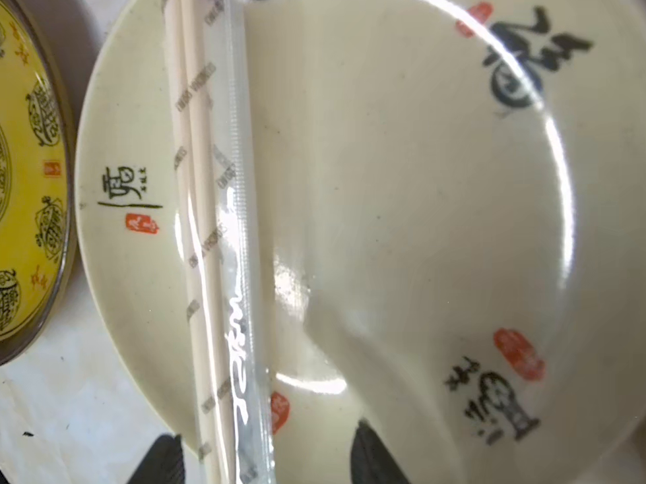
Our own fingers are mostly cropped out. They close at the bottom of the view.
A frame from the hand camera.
1. Figure out whether the cream plate at 485,216 lies left or right of the hand. Format: JSON
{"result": "right"}
2. How far ahead of your fingertips is the cream plate at 485,216, counting only the way the gripper faces? Use cm. Format: JSON
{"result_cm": 3.1}
3. For the cream plate at 485,216, give the up-or-down offset from the gripper's boresight in the wrist image. Use cm. Format: JSON Use signs: + is down.
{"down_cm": -3.9}
